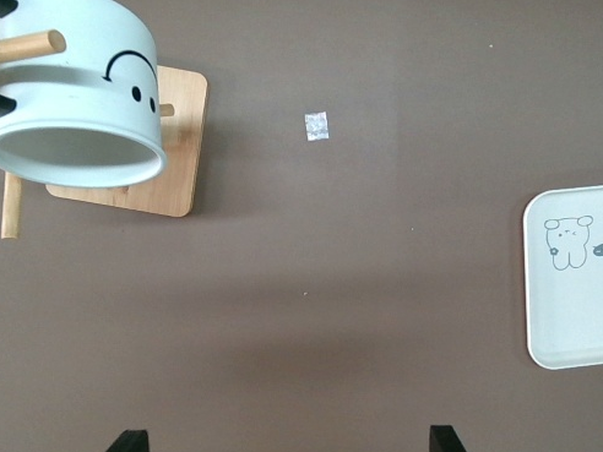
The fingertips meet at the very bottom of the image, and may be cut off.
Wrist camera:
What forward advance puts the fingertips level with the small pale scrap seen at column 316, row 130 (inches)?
Around 15.5 inches
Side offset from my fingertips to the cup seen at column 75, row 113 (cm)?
11.7 centimeters left
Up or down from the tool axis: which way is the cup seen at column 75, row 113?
Up
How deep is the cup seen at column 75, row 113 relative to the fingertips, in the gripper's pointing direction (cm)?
Around 9.0 centimeters
